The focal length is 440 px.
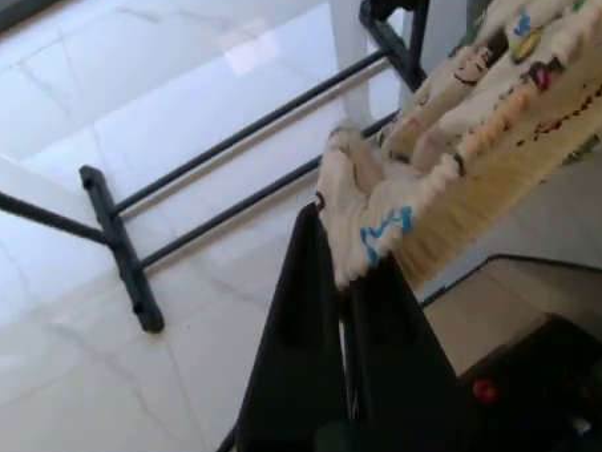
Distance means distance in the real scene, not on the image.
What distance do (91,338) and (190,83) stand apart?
0.455 metres

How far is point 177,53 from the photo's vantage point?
780mm

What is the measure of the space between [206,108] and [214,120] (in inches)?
1.08

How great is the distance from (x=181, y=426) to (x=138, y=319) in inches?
6.60

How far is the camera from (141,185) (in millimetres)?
751

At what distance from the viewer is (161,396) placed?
24.80 inches

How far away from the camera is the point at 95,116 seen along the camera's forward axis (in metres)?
0.776

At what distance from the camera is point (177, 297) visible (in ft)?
2.174

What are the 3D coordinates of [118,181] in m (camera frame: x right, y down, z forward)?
(-0.320, -0.079, 0.754)

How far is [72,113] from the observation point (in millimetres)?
782

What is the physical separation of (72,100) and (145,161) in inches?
7.75

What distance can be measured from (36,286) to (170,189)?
259mm

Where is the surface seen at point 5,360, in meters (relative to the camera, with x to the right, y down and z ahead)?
(-0.449, 0.206, 0.650)

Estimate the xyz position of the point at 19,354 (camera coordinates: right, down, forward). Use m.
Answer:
(-0.430, 0.196, 0.652)

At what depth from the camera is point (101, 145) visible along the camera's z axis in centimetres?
76.1

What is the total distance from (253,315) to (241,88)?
0.395 m

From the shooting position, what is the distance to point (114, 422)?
0.623 meters

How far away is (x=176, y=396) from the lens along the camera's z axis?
0.633 m
